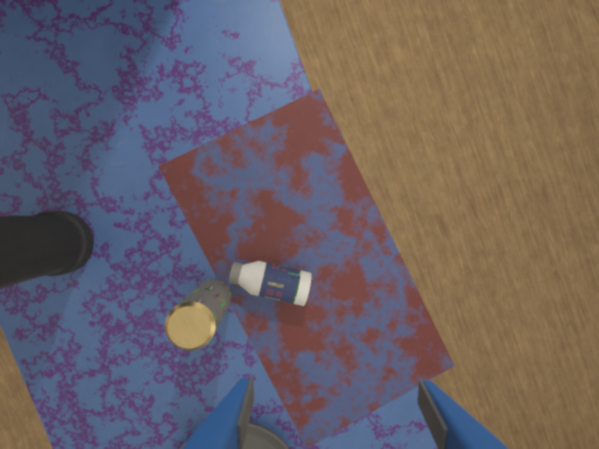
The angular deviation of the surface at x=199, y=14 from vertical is 90°.
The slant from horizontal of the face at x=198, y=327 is 0°.
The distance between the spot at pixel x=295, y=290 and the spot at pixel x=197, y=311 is 13.9 centimeters.
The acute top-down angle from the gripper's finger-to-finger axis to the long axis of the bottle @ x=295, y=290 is 14°.
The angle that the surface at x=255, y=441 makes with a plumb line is 90°.
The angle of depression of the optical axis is 85°.
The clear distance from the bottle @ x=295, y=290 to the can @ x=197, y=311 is 0.9 centimeters.
